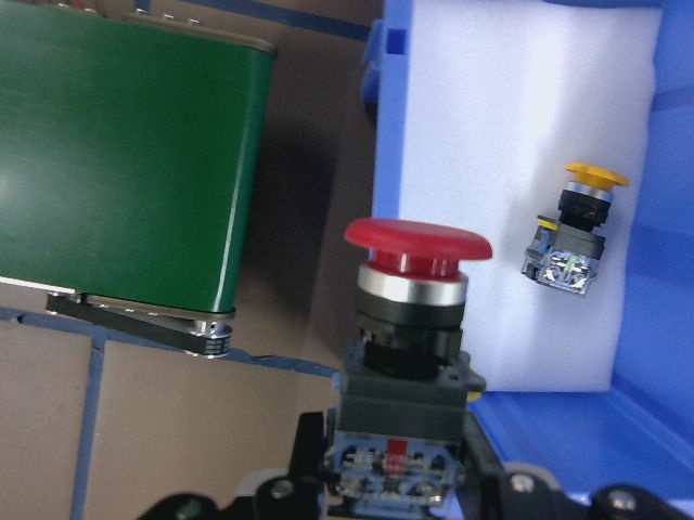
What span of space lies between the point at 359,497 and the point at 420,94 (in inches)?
9.75

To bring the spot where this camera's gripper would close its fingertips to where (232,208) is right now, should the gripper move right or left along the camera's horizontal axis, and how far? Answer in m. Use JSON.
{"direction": "left", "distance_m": 0.078}

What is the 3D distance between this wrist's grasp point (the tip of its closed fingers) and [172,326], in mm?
180

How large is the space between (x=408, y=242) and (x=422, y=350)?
3.0 centimetres

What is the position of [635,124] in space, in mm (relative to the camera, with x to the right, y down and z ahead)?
(184, -87, 323)

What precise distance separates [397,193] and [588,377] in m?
0.227

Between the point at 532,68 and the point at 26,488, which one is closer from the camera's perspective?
the point at 532,68

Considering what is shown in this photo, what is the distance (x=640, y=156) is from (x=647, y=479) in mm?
196

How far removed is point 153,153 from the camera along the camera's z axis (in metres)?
0.279

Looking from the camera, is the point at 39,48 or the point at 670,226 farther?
the point at 670,226

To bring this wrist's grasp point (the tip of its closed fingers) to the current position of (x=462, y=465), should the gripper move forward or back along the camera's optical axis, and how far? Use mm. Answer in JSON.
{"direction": "back", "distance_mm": 25}

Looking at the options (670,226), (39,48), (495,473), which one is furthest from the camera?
(670,226)

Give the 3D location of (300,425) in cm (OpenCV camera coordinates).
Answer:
(-1.4, 4.9, 14.8)

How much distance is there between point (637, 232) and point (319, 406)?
253 mm

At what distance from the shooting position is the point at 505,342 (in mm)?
345

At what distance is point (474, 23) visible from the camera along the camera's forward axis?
12.18 inches

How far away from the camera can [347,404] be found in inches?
5.32

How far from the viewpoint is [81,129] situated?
0.277 m

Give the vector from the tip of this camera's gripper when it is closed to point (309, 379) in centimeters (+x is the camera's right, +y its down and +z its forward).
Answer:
(-4.1, 3.2, 21.7)

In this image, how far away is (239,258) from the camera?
0.298 metres

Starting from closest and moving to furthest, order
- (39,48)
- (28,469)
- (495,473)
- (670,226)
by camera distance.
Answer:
(495,473) → (39,48) → (670,226) → (28,469)

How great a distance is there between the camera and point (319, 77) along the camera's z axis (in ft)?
1.123

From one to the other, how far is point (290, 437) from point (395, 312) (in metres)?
0.282

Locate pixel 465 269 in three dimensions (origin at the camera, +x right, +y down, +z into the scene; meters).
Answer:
(0.077, 0.006, 0.336)

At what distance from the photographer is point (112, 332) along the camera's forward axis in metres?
0.366

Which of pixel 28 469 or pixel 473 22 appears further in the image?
pixel 28 469

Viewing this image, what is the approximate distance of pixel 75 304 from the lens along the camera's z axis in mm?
308
